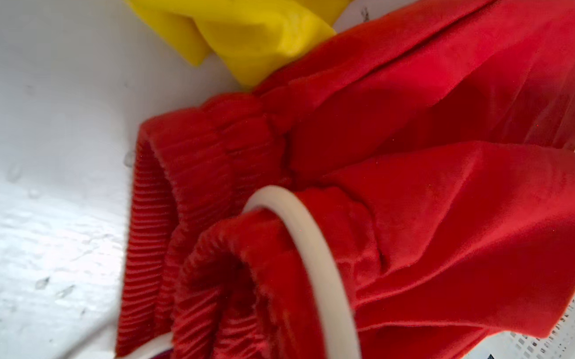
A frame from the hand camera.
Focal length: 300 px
How far off is the spot at pixel <501, 60> from whoever took this picture (mm)?
Answer:
163
Along the viewing direction, how far away is the spot at pixel <105, 129> (mm)?
Answer:
96
Depth reading at the spot at pixel <303, 48> (mm)?
Answer:
101
How far is the spot at pixel <32, 255> from me, looking through this camera (mm)?
Answer:
101
Could you estimate how far the spot at pixel <268, 82> is from the camera (mm)?
Answer:
106
Can you tell how far the spot at pixel <142, 59> is from the camera (mm)?
Answer:
92
Quick one: depth of the spot at pixel <305, 10> (mm)?
Answer:
92
